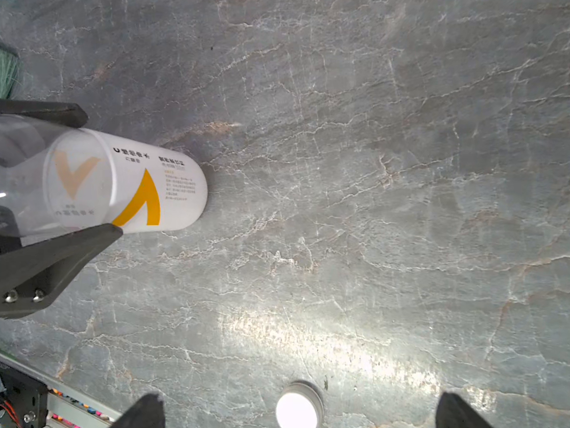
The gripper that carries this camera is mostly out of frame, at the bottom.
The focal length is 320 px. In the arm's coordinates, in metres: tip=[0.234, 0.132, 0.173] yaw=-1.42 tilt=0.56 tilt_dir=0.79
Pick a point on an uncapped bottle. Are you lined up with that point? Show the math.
Uncapped bottle: pixel (6, 174)
Going straight down, the gripper lands at: (372, 298)
Offset right in the picture ≈ -0.145 m
Offset up in the picture ≈ 0.075 m
Picture right, in the arm's axes = (cos(yaw), sin(yaw)) = (cos(-1.42), sin(-1.42)) = (0.150, -0.989)
Picture up, in the arm's axes = (-sin(yaw), cos(yaw)) = (0.989, 0.150)
Move = offset right × picture right + offset up × picture up = -0.145 × (0.150, -0.989) + 0.075 × (0.989, 0.150) = (0.052, 0.155) m
Goal = tip + move = (0.234, 0.132) + (0.052, 0.155) = (0.286, 0.287) m
Distance to move = √(0.052² + 0.155²) = 0.163 m
Lined up (within 0.02 m)? 0.163 ≥ 0.02, so no
